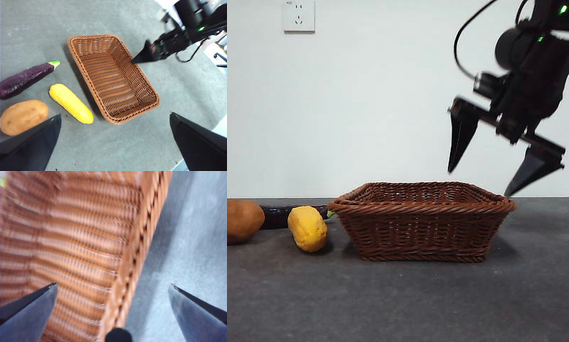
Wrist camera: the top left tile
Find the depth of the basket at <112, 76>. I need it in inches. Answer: Approximately 21.1 inches.
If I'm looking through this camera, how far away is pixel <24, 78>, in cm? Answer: It's 38.4 centimeters away.
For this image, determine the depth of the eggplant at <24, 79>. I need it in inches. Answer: I'd say 15.1 inches.
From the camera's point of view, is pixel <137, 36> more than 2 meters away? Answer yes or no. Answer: No.
